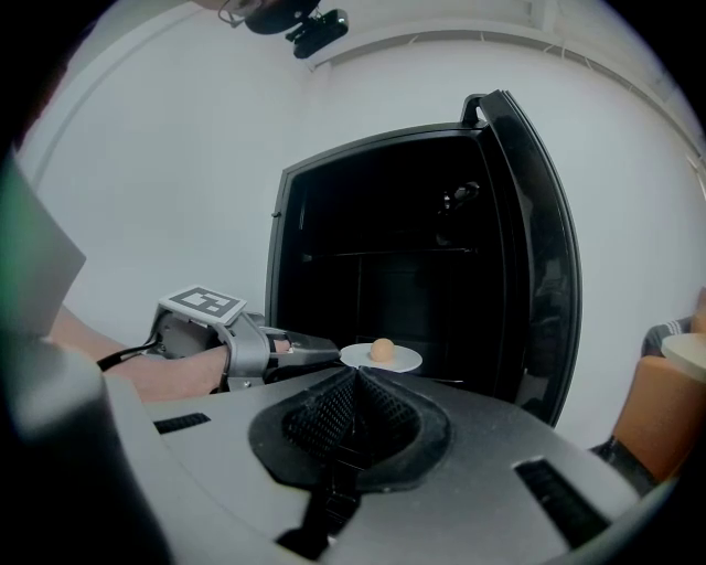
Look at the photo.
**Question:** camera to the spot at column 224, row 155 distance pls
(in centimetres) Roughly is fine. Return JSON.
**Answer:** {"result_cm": 48}

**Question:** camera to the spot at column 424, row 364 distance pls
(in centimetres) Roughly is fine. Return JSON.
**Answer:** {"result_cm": 45}

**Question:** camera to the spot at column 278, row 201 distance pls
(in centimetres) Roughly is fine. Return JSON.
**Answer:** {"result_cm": 29}

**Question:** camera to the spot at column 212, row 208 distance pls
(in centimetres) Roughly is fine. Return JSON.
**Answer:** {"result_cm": 48}

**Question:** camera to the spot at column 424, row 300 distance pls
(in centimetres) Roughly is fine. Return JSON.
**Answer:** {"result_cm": 47}

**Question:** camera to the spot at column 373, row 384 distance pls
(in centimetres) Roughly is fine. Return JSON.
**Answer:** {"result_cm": 9}

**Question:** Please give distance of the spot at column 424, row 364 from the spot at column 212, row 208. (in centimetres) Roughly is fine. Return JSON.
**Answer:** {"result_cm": 92}

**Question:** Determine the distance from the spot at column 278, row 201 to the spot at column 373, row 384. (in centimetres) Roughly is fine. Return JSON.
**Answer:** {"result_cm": 34}

